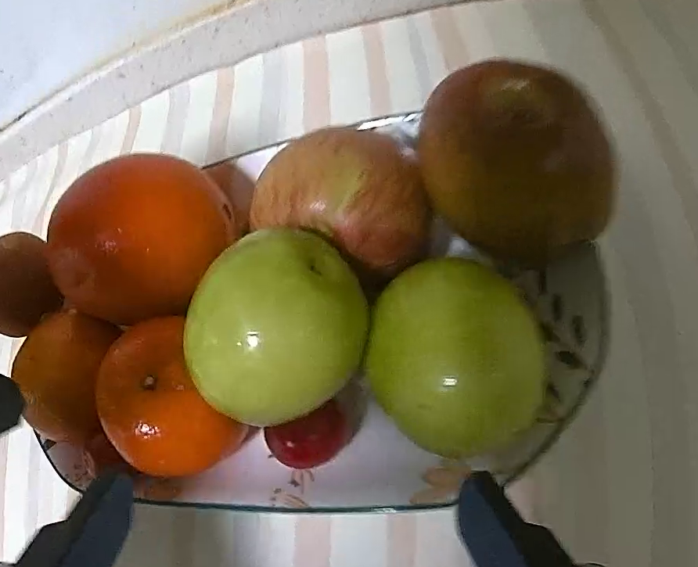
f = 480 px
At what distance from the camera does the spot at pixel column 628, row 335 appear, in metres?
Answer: 0.166
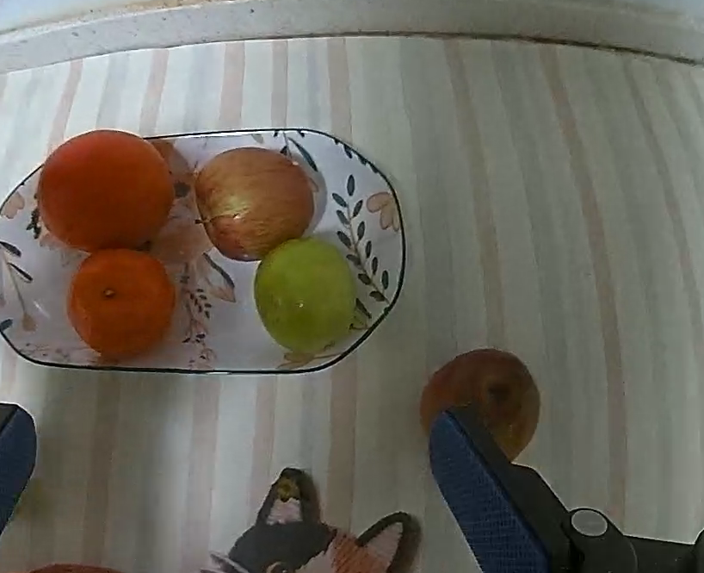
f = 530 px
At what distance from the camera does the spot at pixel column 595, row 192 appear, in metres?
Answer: 0.362
